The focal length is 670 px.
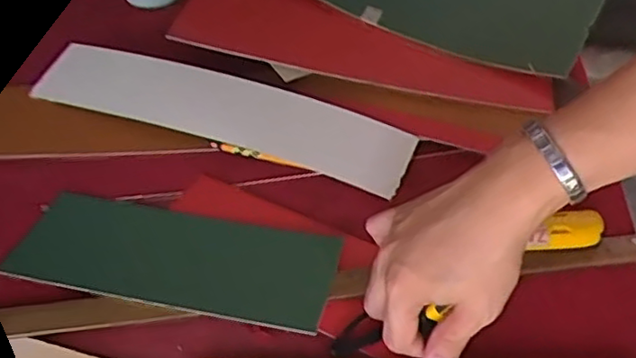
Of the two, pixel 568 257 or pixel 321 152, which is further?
pixel 321 152

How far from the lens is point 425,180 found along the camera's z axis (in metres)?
0.577

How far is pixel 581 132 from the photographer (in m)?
0.367

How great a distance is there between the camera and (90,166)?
0.593m

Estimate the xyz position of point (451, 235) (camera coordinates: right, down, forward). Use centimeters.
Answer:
(7.6, 3.2, 38.1)

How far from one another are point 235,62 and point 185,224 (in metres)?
0.183

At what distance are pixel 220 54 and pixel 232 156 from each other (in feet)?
0.385

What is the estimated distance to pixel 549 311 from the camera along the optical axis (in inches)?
18.65

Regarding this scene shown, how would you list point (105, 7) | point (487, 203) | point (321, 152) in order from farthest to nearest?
point (105, 7), point (321, 152), point (487, 203)

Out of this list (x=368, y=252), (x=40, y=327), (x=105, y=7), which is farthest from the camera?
(x=105, y=7)

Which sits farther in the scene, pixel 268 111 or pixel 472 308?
pixel 268 111

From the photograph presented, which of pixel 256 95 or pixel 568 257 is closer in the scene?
pixel 568 257

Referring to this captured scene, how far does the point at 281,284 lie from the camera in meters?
0.567

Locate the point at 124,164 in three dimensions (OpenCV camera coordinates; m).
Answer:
(-0.172, -0.013, 0.596)

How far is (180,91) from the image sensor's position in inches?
24.93

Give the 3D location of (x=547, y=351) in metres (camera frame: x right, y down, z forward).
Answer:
(0.154, 0.116, 0.447)

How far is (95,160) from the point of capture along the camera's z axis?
1.970ft

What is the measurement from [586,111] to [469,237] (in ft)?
0.313

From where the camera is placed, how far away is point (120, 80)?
65.3cm

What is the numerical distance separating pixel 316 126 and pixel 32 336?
28.6 cm

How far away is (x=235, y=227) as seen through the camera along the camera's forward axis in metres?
0.543

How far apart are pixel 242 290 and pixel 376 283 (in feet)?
0.587

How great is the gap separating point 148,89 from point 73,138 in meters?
0.086
